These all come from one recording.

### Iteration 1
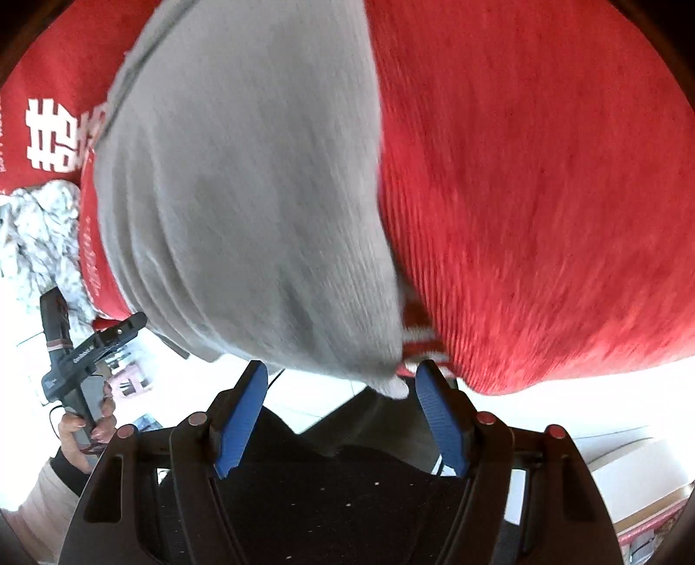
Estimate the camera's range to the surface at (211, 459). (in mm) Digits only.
62
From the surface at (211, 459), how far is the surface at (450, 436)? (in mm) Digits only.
76
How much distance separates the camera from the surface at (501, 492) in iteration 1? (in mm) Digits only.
45

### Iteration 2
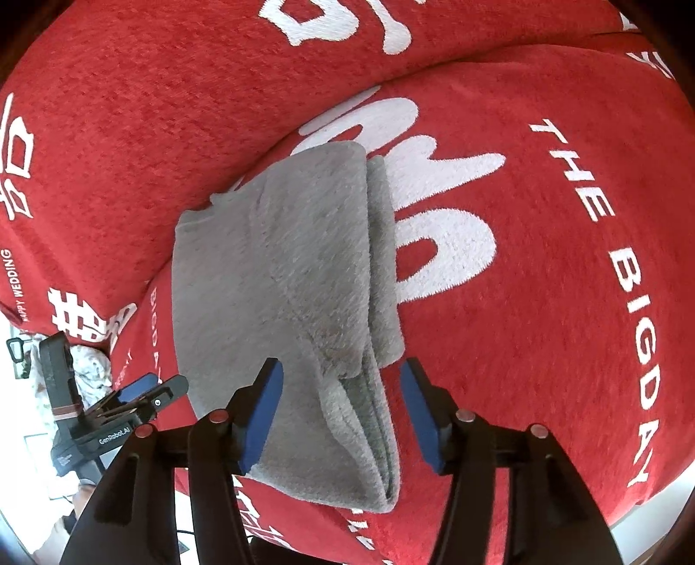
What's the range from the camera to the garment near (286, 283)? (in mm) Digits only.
179
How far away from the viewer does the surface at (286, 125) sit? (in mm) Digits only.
233
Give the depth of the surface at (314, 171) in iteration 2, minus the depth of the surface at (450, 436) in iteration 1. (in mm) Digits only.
108
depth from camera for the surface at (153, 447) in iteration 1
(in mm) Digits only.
59
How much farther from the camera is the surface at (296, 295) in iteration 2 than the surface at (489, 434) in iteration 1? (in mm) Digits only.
107
